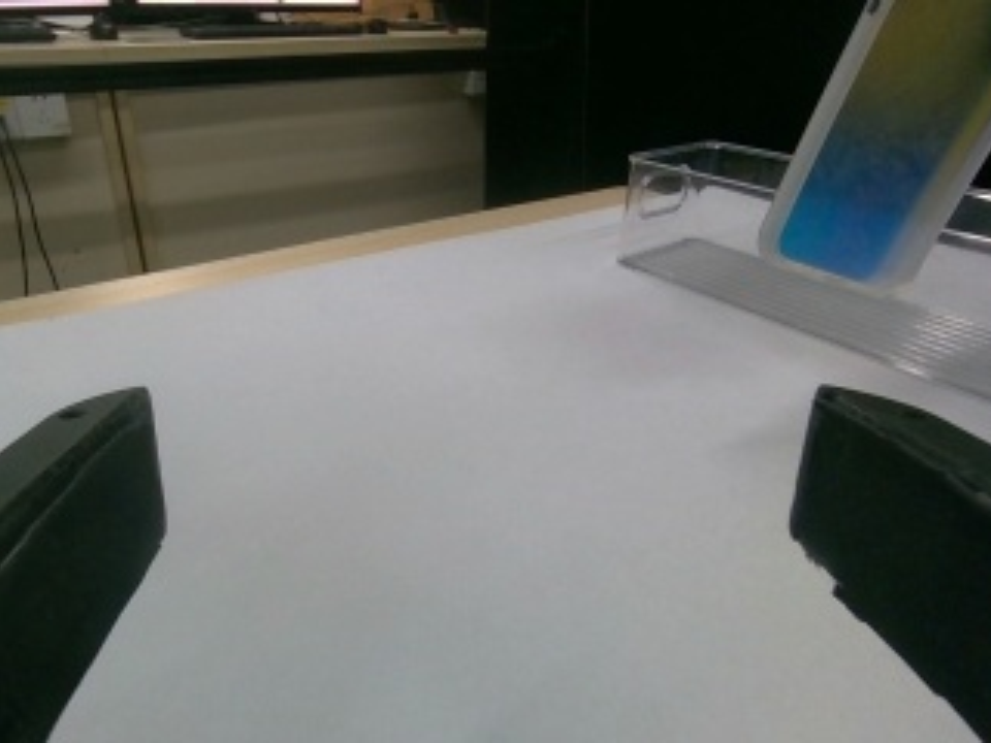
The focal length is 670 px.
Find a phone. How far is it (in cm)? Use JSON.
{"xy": [939, 60], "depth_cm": 24.9}
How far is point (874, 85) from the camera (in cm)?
25.7
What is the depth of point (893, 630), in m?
0.076
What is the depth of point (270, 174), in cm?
158.3
